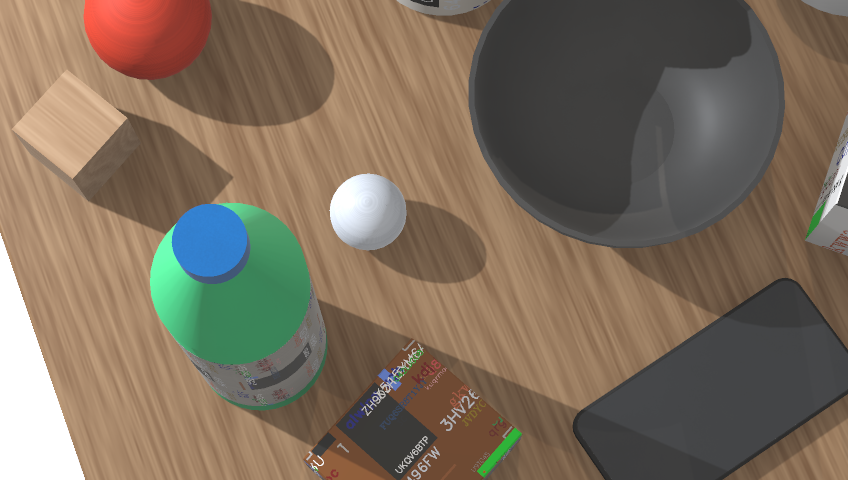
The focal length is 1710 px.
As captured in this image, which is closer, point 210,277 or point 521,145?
point 210,277

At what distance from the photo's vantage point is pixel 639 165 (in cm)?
91.1

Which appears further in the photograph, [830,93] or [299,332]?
[830,93]

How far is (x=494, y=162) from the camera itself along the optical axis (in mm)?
869

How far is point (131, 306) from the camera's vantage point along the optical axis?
2.944ft

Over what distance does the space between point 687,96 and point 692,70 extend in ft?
0.046

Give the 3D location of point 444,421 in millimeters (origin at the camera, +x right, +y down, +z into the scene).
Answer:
(10, 90, 854)

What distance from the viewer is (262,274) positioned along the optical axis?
71.2 centimetres

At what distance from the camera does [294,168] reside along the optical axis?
0.916 metres

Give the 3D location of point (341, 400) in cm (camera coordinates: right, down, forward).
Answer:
(-4.3, 8.3, 88.4)

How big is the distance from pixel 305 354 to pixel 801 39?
33.1 centimetres

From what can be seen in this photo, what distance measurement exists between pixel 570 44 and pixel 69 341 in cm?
30.8

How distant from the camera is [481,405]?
85.6 cm

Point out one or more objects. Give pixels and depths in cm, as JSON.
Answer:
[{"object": "bowl", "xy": [626, 113], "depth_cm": 91.9}, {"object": "box", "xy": [414, 428], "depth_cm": 85.3}]

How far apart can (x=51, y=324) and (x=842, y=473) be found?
0.416 meters

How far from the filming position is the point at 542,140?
0.913m

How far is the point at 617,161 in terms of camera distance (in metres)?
0.912

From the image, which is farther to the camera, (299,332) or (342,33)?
(342,33)
